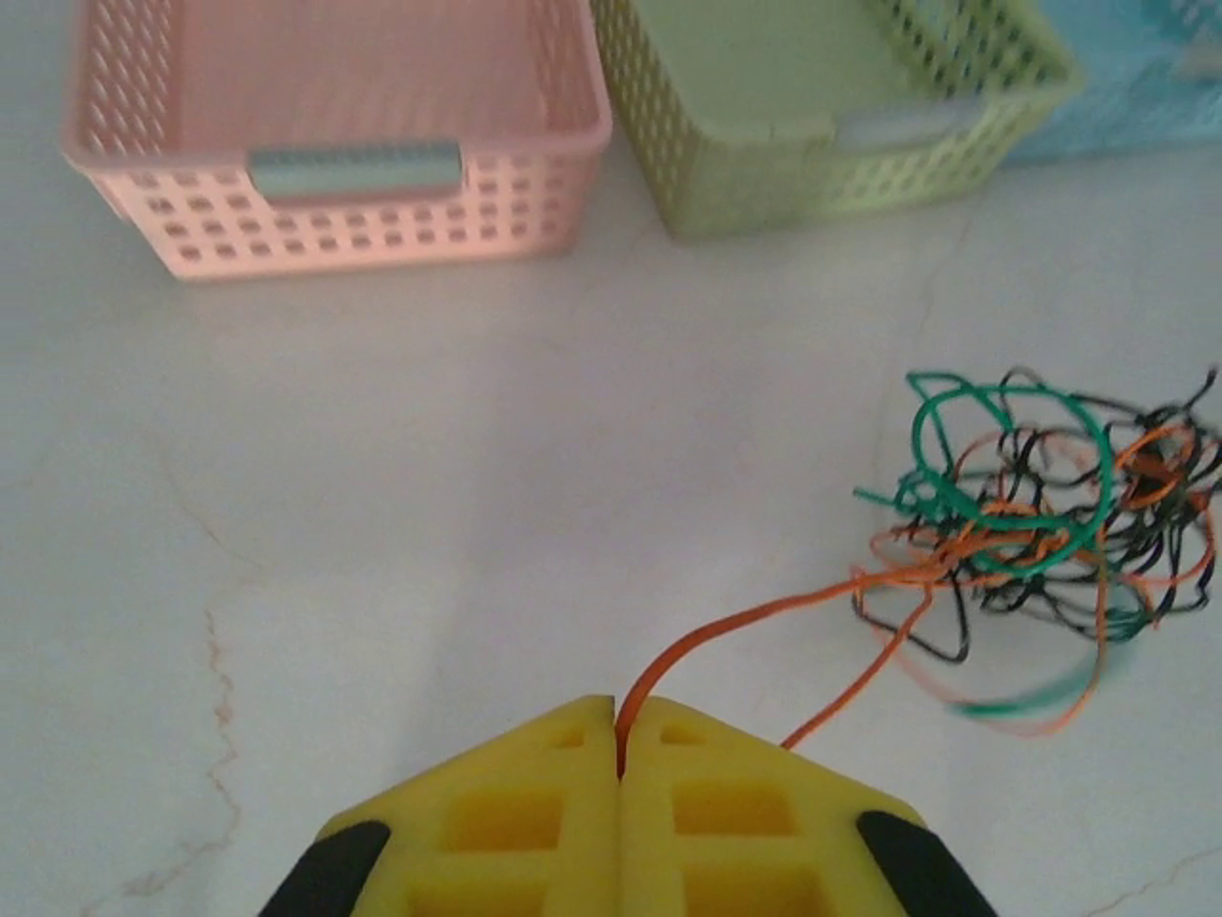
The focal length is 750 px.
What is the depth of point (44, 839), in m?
0.255
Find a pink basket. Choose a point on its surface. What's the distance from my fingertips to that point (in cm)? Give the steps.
Where the fingertips would meet: pixel (624, 737), depth ≈ 9.4 cm
Pink basket: pixel (335, 125), depth ≈ 39.2 cm
Forward = object depth − fingertip depth = 39.2 − 9.4 = 29.8 cm
Right of the fingertips ≈ -14.7 cm
Down from the fingertips ≈ -21.0 cm
Distance = √(forward² + right² + down²) = √(29.8² + (-14.7)² + (-21.0)²) = 39.3 cm
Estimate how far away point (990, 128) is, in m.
0.381
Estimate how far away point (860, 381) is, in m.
0.372
